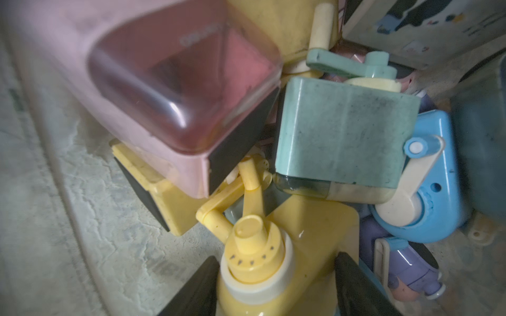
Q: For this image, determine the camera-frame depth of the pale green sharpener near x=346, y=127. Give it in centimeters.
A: 10.5 centimeters
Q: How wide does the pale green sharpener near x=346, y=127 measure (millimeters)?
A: 84 millimeters
